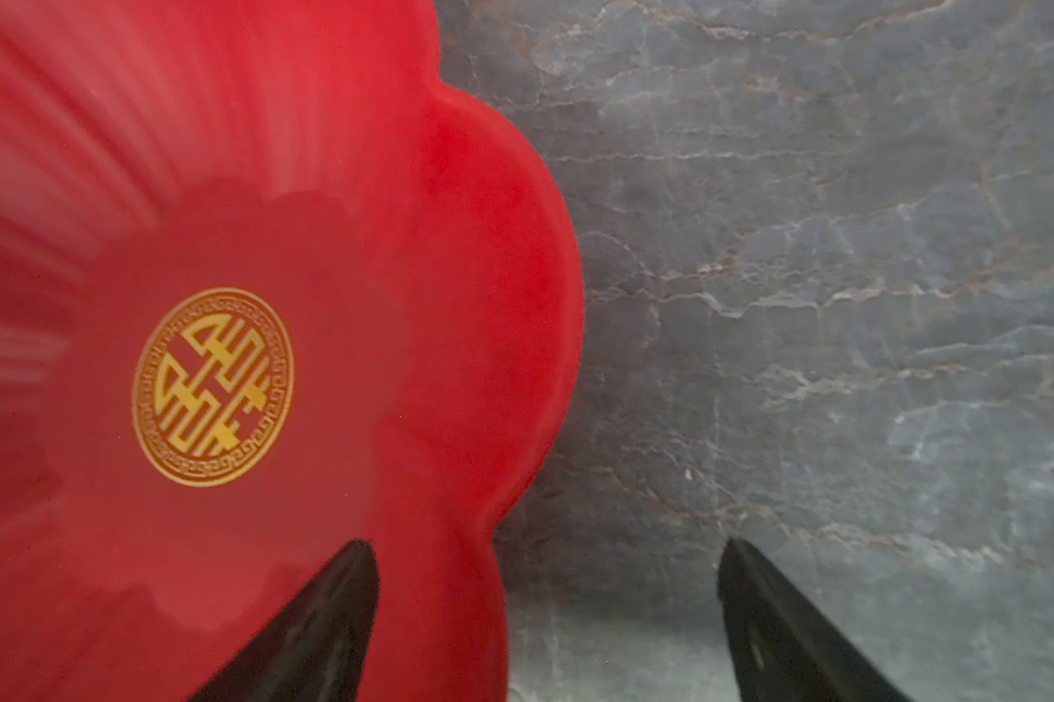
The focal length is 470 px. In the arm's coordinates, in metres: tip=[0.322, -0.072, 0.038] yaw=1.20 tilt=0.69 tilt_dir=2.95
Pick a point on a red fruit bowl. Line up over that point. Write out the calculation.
Red fruit bowl: pixel (235, 279)
Where the gripper would land: (565, 518)
Gap right in the picture ≈ -0.115 m
Gap up in the picture ≈ 0.070 m
Picture right, in the arm's axes = (cos(yaw), sin(yaw)) = (cos(1.20), sin(1.20)) = (0.362, 0.932)
Picture up, in the arm's axes = (-sin(yaw), cos(yaw)) = (-0.932, 0.362)
Move = gap right × picture right + gap up × picture up = -0.115 × (0.362, 0.932) + 0.070 × (-0.932, 0.362) = (-0.107, -0.082) m
Goal = tip + move = (0.322, -0.072) + (-0.107, -0.082) = (0.215, -0.154) m
Length of the move = √((-0.107)² + (-0.082)²) = 0.135 m
Lined up before moving (within 0.02 m)? 0.135 ≥ 0.02, so no
